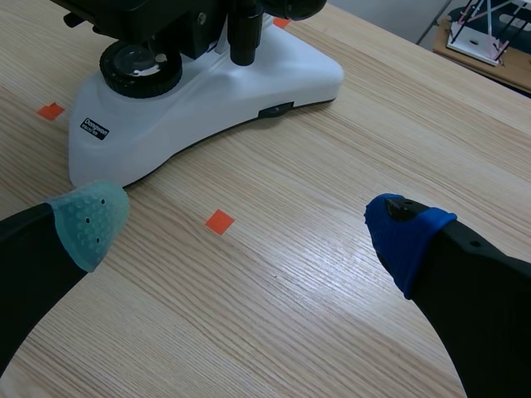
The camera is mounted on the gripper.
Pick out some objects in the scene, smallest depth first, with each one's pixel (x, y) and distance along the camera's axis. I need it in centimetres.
white and black microscope: [177, 75], 26.5 cm
orange tape square: [219, 222], 29.7 cm
orange tape square: [51, 112], 33.0 cm

